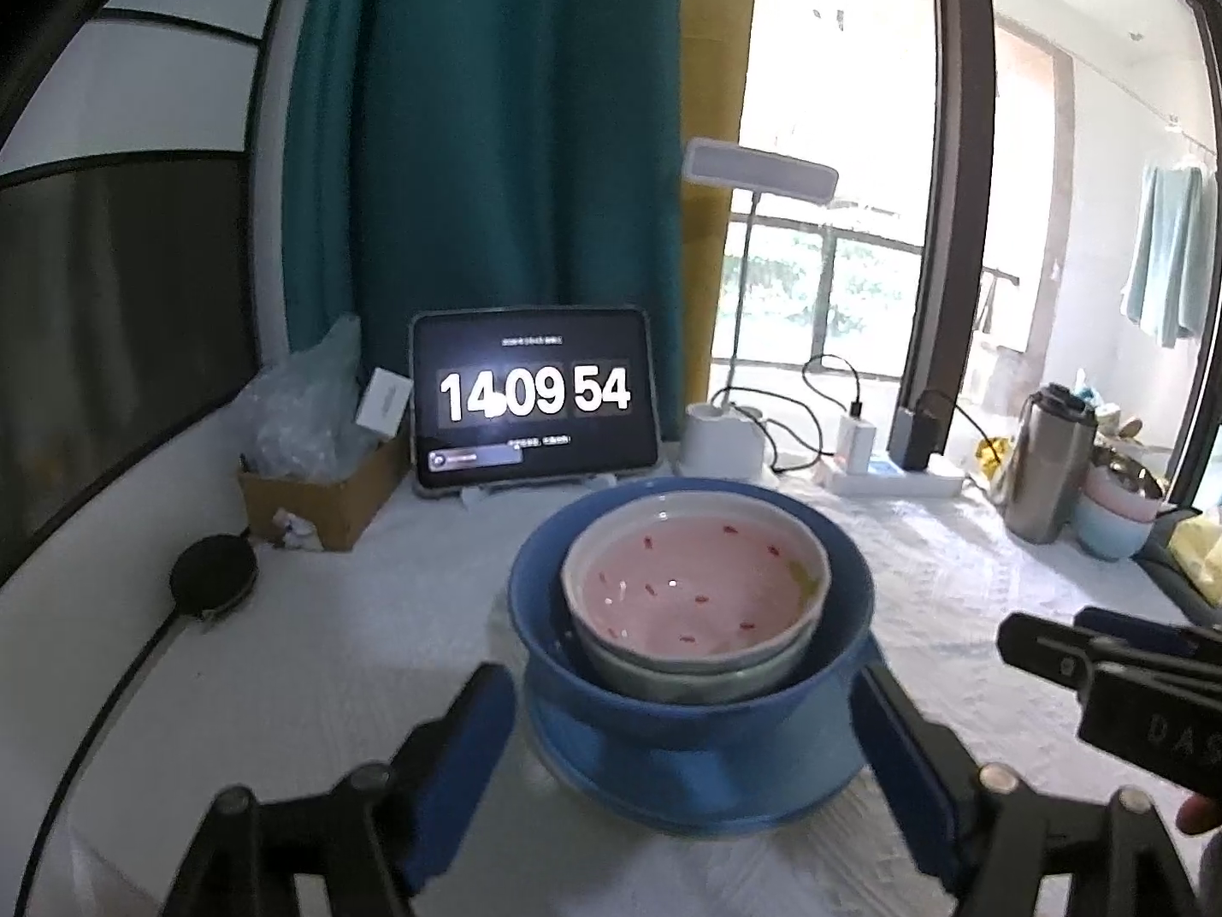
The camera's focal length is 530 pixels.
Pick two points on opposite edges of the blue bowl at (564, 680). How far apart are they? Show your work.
Real span ≈ 15.1 cm
Edge pixels: (510, 614), (871, 614)
Span in the image = 871 - 510 = 361 px
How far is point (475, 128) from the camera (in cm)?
37.7
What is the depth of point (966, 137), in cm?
48.3
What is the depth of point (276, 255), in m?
0.35
